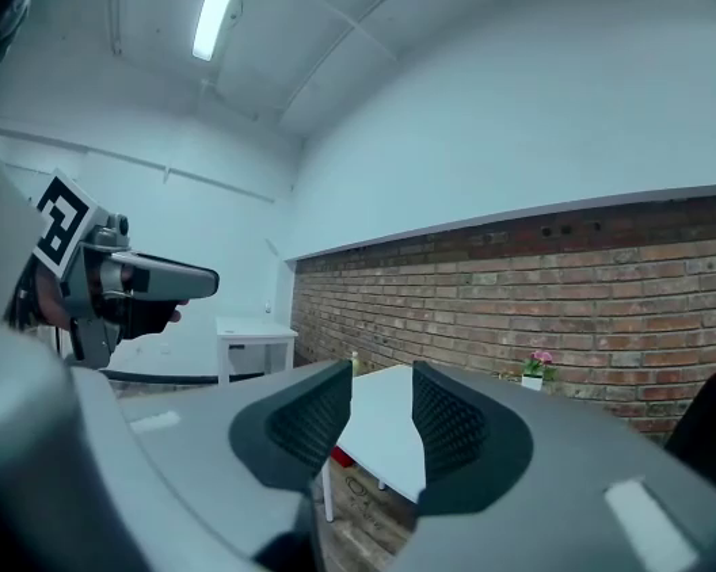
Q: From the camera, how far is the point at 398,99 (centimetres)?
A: about 104.5 centimetres
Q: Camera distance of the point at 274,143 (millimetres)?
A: about 2149 millimetres
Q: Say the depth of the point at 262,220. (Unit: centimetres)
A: about 217.8 centimetres
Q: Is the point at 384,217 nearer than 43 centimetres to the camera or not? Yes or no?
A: no
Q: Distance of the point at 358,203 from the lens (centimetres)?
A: about 125.6 centimetres
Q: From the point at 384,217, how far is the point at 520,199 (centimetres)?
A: about 67.6 centimetres
